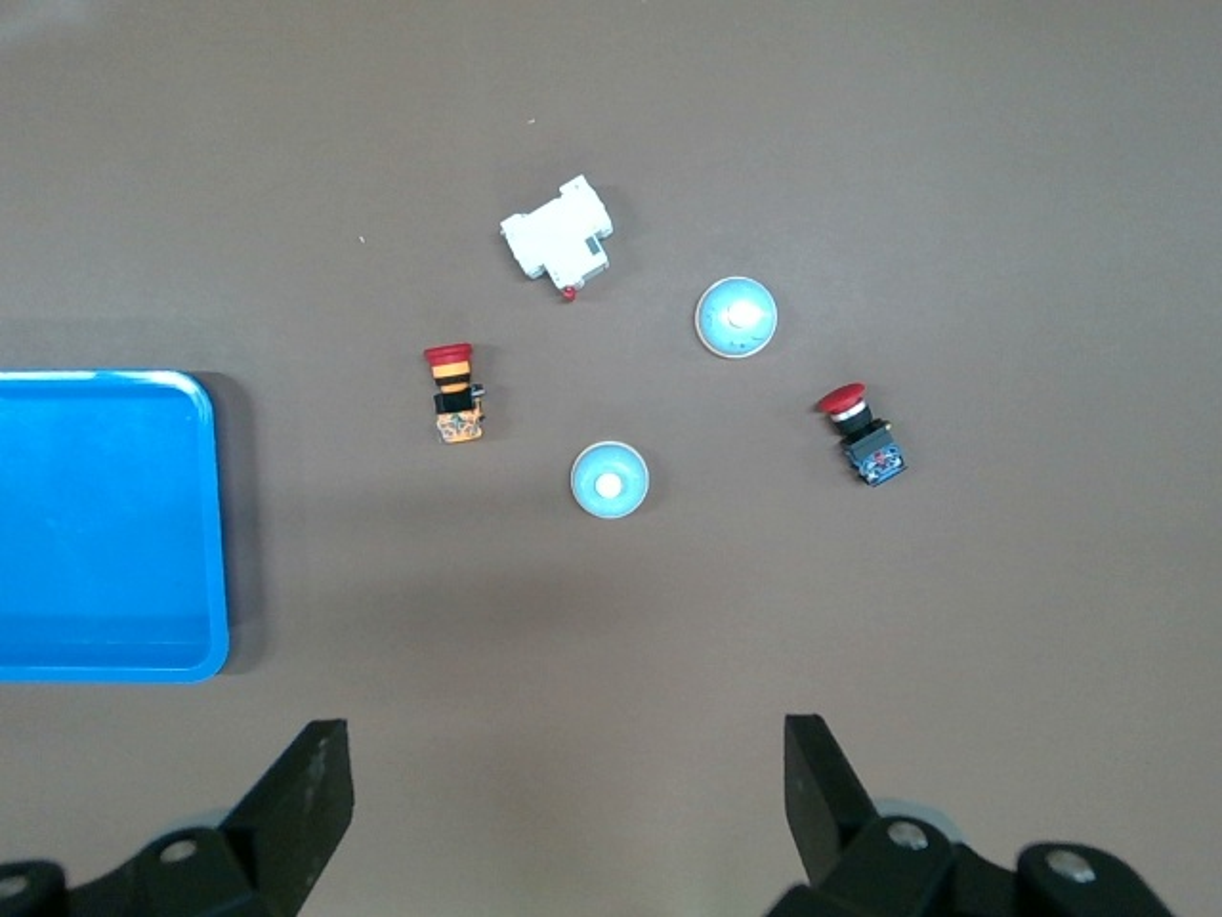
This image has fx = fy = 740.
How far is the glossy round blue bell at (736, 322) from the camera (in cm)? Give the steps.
True size: about 6.1 cm
Edge pixels: (736, 277), (736, 358)
Size in pixels = 358 - 277 = 81 px
Depth = focal length * true size / size in pixels = 740 * 6.1 / 81 = 55.7 cm
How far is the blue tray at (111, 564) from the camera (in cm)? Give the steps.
True size: about 26.3 cm
Edge pixels: (114, 371), (114, 681)
Size in pixels = 681 - 371 = 310 px
Depth = focal length * true size / size in pixels = 740 * 26.3 / 310 = 62.8 cm
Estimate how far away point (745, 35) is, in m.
0.572
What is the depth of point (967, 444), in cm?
60.4
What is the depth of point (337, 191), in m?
0.597
